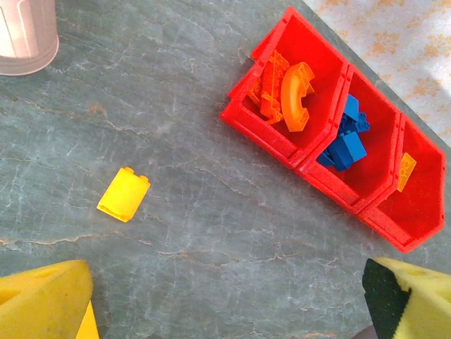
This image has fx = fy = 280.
end effector tip to the containers seen at x=260, y=131 distance (centimeters)	26.5
